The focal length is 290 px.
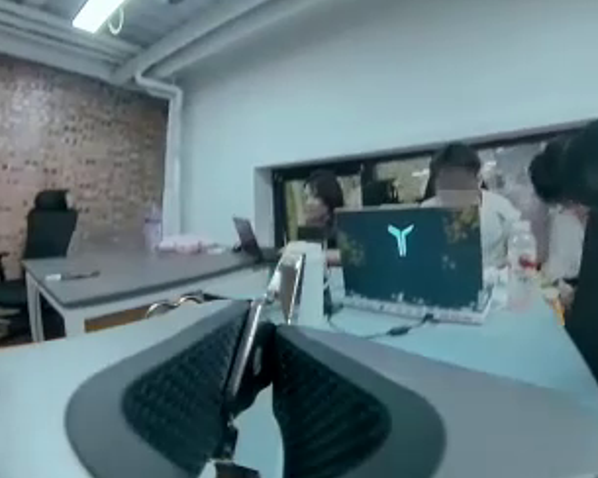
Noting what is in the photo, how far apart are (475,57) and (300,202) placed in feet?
5.58

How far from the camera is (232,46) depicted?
2.37 m

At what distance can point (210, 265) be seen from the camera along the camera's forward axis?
1.36 metres

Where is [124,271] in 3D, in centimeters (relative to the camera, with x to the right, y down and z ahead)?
(-70.4, 16.4, 112.6)

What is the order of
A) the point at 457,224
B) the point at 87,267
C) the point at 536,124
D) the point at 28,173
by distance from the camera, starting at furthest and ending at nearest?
the point at 28,173
the point at 536,124
the point at 87,267
the point at 457,224

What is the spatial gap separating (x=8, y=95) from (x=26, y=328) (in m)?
1.93

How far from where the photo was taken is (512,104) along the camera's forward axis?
1465 millimetres

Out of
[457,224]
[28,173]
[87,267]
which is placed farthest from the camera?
[28,173]

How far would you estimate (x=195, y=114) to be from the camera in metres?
2.72

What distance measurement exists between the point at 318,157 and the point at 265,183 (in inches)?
23.95

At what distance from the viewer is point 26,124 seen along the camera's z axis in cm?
181.4

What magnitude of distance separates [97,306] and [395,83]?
2040 mm

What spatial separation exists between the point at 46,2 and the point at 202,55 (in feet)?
5.09

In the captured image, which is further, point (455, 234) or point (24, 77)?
point (24, 77)

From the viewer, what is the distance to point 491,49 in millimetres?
1421

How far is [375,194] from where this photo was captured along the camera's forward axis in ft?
6.07

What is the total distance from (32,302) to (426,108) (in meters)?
2.54

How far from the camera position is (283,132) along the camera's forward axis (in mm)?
2287

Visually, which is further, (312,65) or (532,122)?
(312,65)

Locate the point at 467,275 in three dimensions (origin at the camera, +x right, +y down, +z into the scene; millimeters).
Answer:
(341, 86, 589)

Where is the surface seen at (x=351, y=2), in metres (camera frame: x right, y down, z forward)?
(0.454, -1.730, 1.751)

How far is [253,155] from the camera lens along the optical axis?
8.077ft

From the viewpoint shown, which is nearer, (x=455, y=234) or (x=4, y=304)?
(x=455, y=234)
